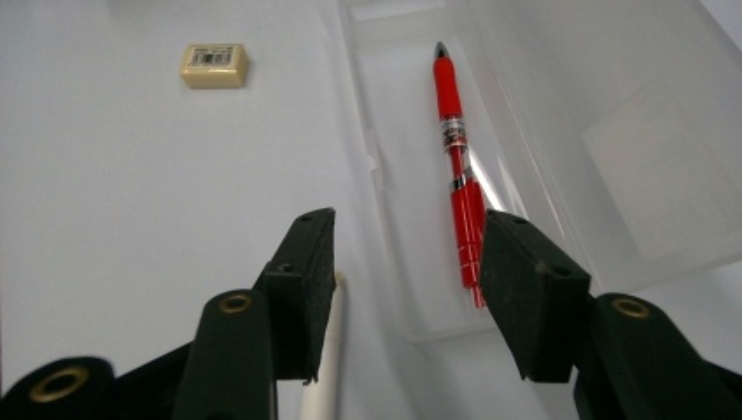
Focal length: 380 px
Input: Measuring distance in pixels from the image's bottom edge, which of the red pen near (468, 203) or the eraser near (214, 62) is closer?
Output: the red pen
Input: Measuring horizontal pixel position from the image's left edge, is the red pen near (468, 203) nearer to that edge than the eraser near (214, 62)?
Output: no
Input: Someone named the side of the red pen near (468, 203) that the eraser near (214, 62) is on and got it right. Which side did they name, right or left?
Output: left
